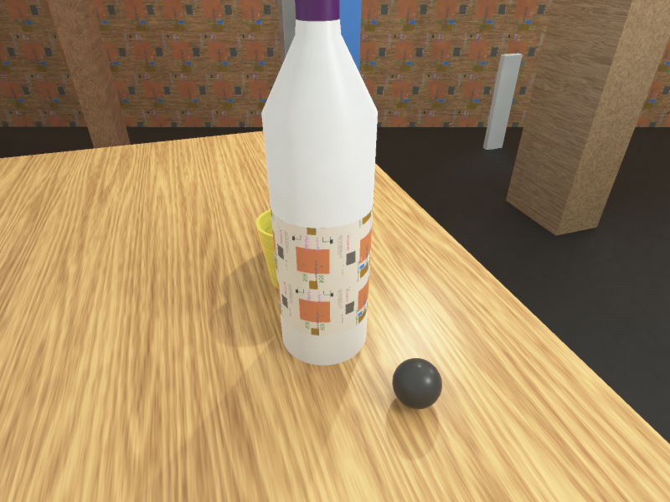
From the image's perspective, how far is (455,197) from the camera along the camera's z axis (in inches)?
94.05

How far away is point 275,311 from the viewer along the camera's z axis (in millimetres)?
491

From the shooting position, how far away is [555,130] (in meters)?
1.938

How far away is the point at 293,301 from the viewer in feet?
1.286

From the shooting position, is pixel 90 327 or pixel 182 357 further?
pixel 90 327

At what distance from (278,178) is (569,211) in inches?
78.47

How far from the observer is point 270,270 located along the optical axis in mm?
511

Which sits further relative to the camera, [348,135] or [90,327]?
[90,327]

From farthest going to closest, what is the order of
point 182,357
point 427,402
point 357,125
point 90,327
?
point 90,327, point 182,357, point 427,402, point 357,125

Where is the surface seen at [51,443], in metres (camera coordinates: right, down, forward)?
(-0.231, 0.158, 0.357)

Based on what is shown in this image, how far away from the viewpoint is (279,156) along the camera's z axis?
1.047 feet

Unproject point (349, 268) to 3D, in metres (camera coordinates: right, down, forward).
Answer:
(0.012, 0.015, 0.370)

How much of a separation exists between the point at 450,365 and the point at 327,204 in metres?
0.212

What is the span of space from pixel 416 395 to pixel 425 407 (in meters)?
0.020

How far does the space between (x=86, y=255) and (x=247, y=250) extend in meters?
0.213

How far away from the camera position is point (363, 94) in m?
0.313

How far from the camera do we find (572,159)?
73.95 inches

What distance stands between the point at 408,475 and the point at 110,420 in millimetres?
253

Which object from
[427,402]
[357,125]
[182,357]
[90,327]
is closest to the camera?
[357,125]

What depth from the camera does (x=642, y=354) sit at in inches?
56.54

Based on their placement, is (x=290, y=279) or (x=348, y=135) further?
(x=290, y=279)

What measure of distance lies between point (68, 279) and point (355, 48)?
1788 millimetres

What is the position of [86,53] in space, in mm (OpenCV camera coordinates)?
(-1286, -1026, 2269)
